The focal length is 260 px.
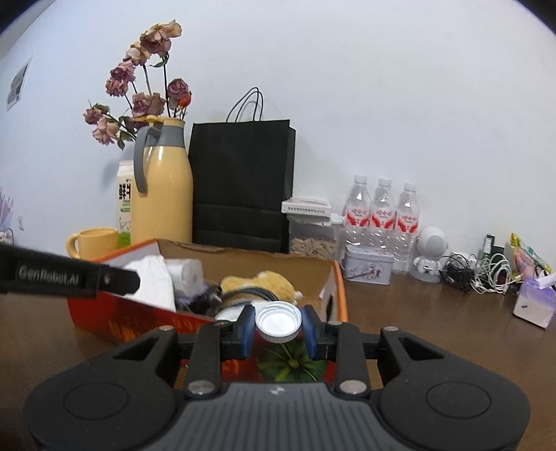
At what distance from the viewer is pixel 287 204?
0.50m

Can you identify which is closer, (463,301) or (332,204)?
(463,301)

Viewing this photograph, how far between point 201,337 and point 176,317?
14.0 cm

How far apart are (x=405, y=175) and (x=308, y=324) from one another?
1.982 ft

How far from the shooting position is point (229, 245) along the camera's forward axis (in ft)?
1.93

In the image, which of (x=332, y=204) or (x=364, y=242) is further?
(x=332, y=204)

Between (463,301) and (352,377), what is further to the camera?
(463,301)

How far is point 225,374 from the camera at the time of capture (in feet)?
0.70

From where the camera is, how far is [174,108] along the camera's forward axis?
0.49 meters

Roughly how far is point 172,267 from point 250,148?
0.36 metres

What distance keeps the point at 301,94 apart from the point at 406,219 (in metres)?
0.41

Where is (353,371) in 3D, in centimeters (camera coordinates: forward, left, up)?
(6.3, -2.1, -3.3)

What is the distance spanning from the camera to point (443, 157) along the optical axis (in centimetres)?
54.5

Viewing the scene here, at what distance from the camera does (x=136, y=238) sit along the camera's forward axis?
0.47 meters

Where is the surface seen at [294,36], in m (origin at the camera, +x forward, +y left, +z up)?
(0.540, -0.044, 0.601)

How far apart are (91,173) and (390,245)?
104.2 centimetres

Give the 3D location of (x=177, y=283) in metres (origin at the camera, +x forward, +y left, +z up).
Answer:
(0.286, 0.119, -0.039)

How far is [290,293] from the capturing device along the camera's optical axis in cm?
33.3

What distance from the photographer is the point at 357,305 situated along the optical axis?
41.5cm

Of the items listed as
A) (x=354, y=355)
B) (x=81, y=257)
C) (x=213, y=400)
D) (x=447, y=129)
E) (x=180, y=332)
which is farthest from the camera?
(x=447, y=129)

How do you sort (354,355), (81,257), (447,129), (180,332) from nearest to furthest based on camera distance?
(354,355), (180,332), (81,257), (447,129)

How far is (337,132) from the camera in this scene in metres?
0.59

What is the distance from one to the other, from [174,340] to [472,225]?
75.6 cm
